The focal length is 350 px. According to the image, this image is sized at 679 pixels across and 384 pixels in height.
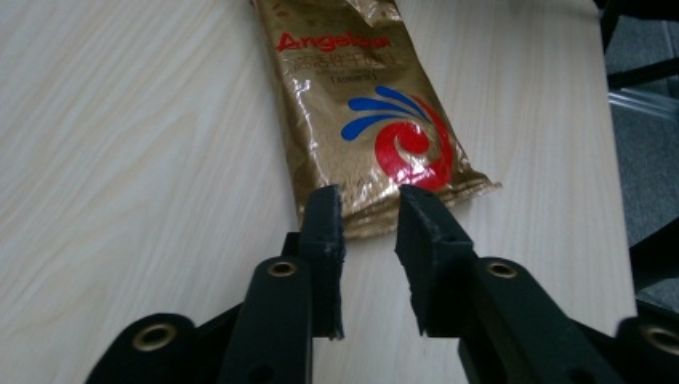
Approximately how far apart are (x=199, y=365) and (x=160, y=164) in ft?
0.452

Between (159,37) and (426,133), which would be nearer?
(426,133)

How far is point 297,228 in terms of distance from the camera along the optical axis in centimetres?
16.4

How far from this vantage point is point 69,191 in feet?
0.534

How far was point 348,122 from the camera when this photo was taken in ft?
0.544

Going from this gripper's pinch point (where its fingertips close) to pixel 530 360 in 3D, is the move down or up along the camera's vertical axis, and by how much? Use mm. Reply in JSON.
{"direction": "down", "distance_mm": 16}

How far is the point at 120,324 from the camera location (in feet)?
0.458

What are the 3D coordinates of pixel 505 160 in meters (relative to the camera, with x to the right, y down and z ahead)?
(0.092, -0.017, 0.192)

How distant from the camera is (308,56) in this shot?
180mm

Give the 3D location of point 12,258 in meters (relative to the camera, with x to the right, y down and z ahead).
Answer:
(-0.140, 0.028, 0.147)

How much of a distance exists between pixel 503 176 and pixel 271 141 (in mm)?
126

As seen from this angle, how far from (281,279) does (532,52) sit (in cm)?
24.7

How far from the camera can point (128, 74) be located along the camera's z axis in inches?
7.76

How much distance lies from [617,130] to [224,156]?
129.4cm

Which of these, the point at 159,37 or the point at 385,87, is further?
the point at 159,37

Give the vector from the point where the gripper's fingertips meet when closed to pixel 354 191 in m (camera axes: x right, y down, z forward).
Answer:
(-0.003, -0.008, 0.040)

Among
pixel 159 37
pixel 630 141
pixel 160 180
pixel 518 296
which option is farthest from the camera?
pixel 630 141

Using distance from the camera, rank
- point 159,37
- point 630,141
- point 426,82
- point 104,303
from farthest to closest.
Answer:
point 630,141, point 159,37, point 426,82, point 104,303

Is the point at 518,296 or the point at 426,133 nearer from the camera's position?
the point at 518,296

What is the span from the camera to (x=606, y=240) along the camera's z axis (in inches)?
6.86

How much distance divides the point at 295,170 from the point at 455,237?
10.4 centimetres

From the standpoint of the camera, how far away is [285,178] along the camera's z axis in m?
0.176

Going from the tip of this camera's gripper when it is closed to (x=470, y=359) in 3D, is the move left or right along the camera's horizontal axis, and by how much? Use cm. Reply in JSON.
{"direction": "right", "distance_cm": 1.7}

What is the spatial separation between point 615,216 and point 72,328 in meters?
0.259

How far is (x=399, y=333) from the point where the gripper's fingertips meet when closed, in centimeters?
6.4

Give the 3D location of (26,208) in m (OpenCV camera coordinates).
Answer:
(-0.143, 0.008, 0.157)

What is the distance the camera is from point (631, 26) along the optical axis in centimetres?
130.0
